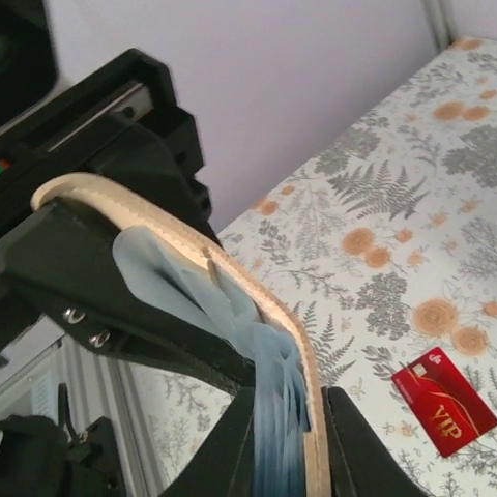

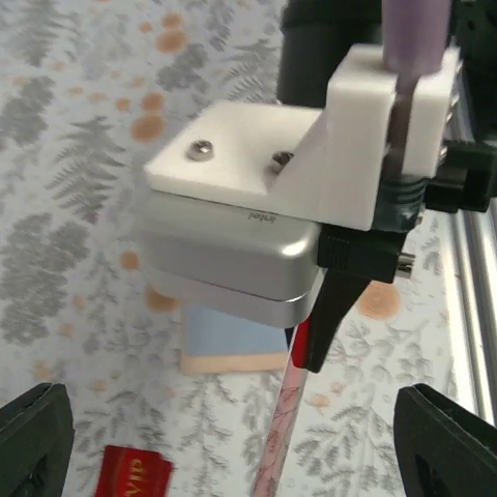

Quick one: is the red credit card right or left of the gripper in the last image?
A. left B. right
A
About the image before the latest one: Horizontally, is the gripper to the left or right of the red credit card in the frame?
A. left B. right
A
